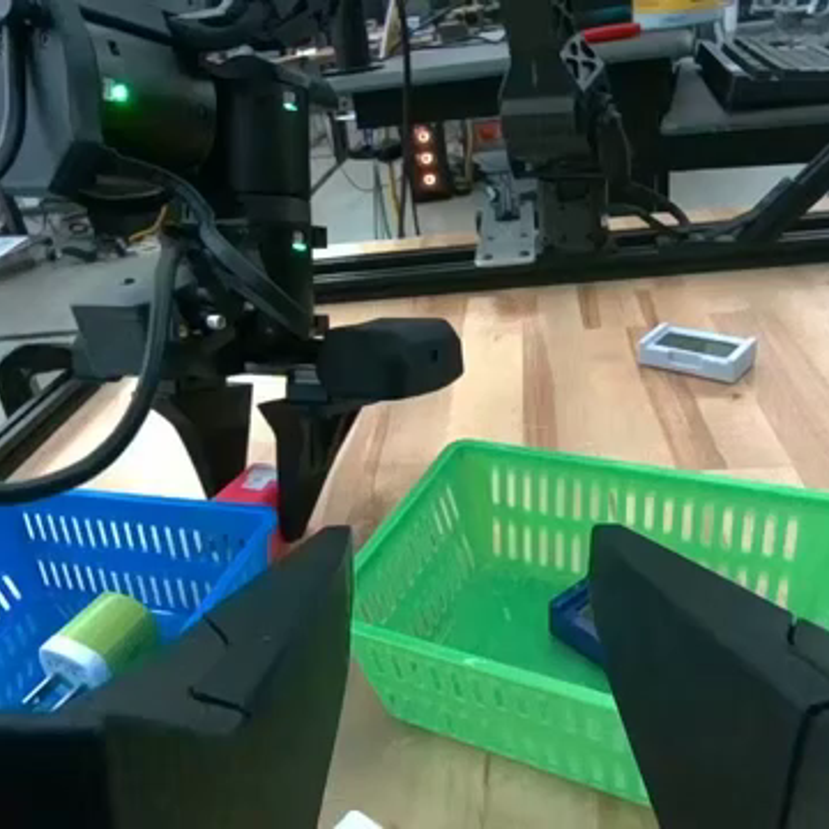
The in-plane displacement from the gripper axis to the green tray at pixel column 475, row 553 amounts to 2 centimetres right and 11 centimetres down.
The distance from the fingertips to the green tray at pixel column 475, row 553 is 21 centimetres.
